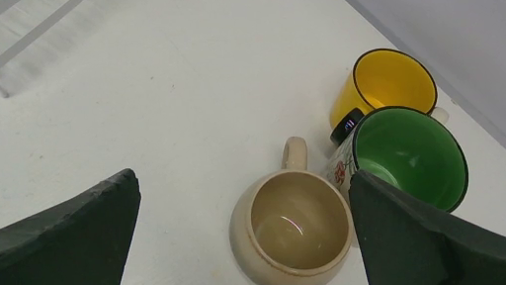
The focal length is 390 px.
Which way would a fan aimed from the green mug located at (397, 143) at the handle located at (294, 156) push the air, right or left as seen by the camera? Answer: left
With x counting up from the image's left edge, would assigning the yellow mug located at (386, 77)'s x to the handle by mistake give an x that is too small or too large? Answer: too large
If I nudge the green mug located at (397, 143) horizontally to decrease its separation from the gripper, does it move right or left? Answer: left
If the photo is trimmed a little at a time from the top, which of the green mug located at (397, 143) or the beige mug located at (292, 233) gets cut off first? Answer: the green mug
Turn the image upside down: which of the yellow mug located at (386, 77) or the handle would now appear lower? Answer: the yellow mug
